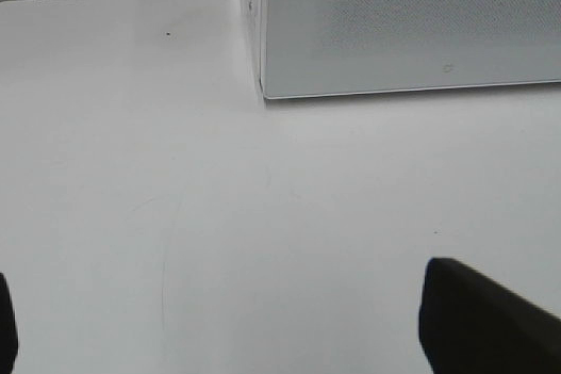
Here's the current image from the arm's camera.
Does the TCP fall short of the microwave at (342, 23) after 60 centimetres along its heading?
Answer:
no
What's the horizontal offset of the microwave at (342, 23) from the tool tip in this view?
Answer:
11.4 centimetres to the right
